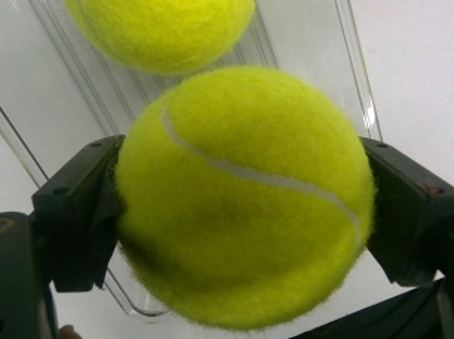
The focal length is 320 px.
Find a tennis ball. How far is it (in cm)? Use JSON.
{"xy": [165, 37], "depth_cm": 9.4}
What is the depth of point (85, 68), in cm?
14.9
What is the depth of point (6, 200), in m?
0.165
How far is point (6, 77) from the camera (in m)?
0.146
